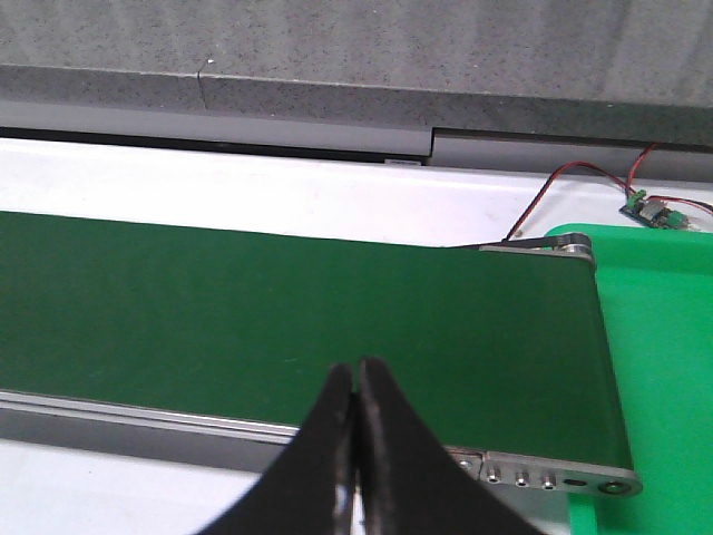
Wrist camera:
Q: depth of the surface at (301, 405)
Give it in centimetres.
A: Roughly 31.1 centimetres from the viewpoint.
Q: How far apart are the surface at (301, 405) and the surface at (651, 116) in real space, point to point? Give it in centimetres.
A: Somewhere around 39.0 centimetres.
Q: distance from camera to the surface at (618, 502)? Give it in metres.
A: Close to 0.330 metres.
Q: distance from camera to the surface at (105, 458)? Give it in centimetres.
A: It's roughly 35.9 centimetres from the lens.
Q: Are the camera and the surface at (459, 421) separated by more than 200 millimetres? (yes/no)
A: yes
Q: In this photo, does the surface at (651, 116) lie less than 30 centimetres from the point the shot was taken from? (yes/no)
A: no
